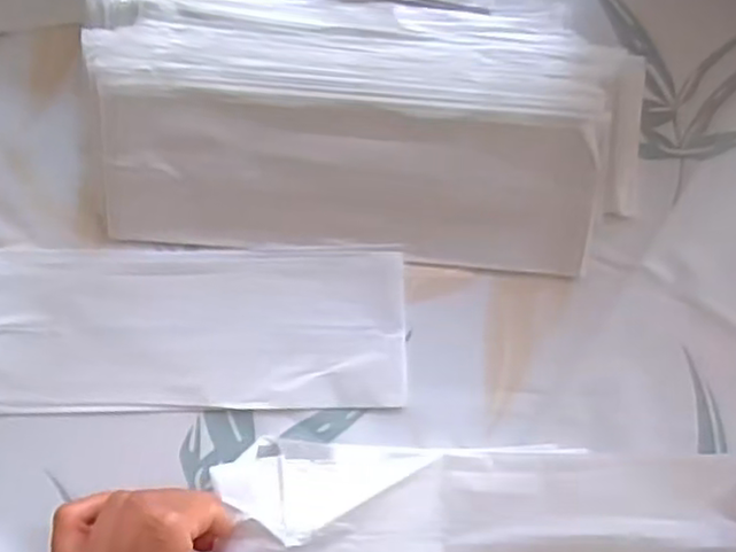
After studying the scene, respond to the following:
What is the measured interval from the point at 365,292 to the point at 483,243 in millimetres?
68

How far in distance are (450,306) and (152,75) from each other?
194 mm

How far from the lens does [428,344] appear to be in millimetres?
409

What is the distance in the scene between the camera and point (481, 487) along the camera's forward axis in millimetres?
374

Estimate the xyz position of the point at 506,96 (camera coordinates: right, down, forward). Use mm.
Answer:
(70, -91, 397)

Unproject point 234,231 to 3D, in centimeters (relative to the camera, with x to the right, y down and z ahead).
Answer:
(-7.2, -2.4, 41.5)

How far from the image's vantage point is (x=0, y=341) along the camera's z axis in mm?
405

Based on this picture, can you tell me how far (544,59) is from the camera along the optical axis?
1.351ft

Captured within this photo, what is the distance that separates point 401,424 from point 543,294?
0.102 m

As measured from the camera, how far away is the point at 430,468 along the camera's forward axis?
37.5 cm

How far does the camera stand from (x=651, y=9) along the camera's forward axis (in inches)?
17.83

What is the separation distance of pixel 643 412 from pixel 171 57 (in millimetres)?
305

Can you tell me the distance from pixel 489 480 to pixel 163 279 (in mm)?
197

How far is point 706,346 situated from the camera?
1.350 ft

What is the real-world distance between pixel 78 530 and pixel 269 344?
0.415ft

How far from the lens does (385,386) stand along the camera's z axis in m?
0.404

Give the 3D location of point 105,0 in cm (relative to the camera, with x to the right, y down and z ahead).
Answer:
(-13.5, -14.2, 39.8)

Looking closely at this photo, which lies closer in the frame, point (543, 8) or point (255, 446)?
point (255, 446)

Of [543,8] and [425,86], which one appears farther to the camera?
[543,8]

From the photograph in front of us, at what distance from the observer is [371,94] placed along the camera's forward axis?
1.311 ft
